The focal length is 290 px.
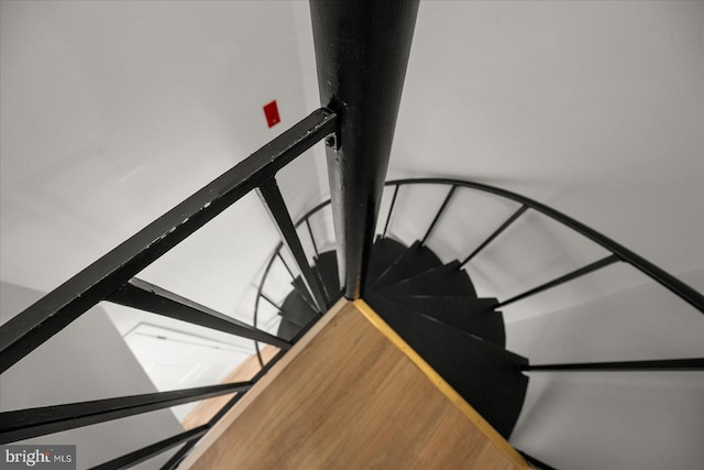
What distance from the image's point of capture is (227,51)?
135 cm

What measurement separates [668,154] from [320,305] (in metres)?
1.32

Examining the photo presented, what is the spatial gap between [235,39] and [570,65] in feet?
4.57

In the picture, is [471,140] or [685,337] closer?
[685,337]

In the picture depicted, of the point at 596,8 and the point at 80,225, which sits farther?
the point at 80,225

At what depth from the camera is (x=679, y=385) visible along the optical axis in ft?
3.03

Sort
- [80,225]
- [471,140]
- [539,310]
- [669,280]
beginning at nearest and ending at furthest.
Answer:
1. [669,280]
2. [80,225]
3. [471,140]
4. [539,310]

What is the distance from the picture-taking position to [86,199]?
3.92ft

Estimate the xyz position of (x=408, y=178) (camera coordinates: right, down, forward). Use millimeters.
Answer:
(403, -399, 2092)

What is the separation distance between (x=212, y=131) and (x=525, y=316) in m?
2.30

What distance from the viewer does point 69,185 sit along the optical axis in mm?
1118

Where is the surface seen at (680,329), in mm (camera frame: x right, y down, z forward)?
(1147, 330, 1027)

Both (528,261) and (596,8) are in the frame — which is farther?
(528,261)

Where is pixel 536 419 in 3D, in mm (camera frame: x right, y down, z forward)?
(879, 882, 1403)

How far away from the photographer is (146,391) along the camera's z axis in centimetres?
145

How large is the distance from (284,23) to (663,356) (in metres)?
2.17

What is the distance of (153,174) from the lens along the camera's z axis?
4.49 ft

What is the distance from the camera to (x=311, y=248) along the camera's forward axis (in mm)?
3629

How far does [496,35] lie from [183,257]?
199 cm

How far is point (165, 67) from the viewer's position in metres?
1.17

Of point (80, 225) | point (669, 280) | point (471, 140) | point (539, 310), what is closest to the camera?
point (669, 280)

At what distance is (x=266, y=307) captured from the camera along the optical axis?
3.64 meters

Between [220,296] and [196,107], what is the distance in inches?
65.7
